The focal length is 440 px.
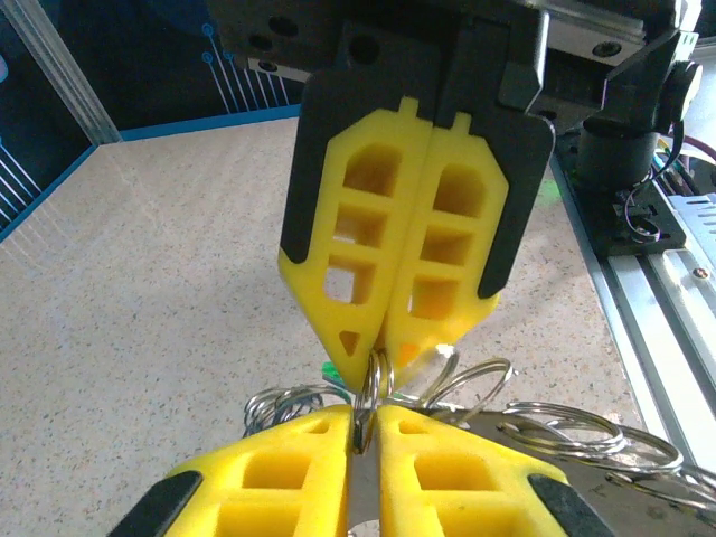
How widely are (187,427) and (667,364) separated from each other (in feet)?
1.125

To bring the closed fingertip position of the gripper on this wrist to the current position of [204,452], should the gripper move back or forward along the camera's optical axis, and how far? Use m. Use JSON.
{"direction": "forward", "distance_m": 0.216}

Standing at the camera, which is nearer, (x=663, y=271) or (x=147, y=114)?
(x=663, y=271)

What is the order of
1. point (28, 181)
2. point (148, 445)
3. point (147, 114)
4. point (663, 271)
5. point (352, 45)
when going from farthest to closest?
point (147, 114) → point (28, 181) → point (663, 271) → point (148, 445) → point (352, 45)

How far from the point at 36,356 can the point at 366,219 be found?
455mm

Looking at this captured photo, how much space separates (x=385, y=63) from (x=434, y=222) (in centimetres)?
3.2

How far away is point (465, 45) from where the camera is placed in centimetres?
8.3

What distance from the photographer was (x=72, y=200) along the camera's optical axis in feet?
2.066

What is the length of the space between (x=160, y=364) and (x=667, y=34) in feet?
1.290

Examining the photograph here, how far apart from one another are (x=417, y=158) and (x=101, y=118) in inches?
34.40

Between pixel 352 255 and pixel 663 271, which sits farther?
pixel 663 271

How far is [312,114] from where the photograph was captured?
8.3 cm

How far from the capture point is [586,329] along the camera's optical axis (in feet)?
1.050

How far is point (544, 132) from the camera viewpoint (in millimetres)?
88

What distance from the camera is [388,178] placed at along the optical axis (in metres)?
0.091

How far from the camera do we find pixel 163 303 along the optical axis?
431 millimetres

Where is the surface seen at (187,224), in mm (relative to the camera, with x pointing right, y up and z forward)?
(-205, 53, 523)

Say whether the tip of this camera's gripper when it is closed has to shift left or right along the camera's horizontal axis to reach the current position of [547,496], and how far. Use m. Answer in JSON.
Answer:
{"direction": "right", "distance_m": 0.024}

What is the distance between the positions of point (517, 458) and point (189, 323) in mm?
382

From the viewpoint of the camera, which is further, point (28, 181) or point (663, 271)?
point (28, 181)

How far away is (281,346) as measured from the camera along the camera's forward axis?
36.5 cm

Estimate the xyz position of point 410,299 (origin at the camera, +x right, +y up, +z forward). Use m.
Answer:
(0.012, -0.007, 0.097)

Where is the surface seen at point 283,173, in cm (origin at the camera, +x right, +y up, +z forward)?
(-9.6, 12.1, 56.3)

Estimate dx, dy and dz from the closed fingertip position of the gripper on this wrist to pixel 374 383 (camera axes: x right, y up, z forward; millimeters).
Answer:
(2, 9, 1)

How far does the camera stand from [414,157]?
0.286ft

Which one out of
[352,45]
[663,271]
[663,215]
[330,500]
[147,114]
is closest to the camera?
[330,500]

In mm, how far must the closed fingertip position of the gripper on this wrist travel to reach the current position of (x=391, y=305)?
27
